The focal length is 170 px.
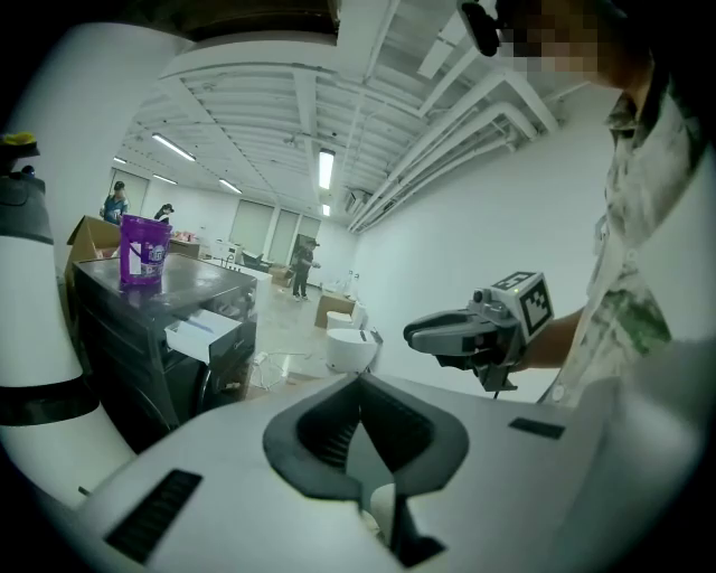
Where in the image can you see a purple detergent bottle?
[142,250]

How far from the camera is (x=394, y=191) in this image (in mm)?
2290

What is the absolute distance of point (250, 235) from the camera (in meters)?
4.483

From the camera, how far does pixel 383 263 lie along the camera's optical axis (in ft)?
9.826

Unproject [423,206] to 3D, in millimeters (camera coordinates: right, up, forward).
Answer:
(892, 1119, 2065)

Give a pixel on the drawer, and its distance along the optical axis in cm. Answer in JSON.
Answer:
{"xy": [201, 332], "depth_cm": 32.5}

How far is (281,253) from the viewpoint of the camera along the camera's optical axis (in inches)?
186.06

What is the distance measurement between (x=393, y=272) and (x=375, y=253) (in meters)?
1.180

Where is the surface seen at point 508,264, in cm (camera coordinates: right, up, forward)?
(96.3, 15.6, 86.0)

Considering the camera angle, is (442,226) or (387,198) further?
(387,198)

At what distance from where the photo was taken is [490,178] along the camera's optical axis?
40.74 inches

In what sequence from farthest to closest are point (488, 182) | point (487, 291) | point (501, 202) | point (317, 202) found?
point (317, 202)
point (488, 182)
point (501, 202)
point (487, 291)

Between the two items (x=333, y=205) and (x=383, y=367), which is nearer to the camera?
(x=383, y=367)

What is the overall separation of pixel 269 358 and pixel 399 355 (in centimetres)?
159.0

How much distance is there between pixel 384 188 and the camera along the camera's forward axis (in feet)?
7.522

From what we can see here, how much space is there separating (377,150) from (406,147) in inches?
16.86

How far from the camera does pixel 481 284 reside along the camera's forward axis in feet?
3.432

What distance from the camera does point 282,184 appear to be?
3.771 m

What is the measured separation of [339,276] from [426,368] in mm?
4023
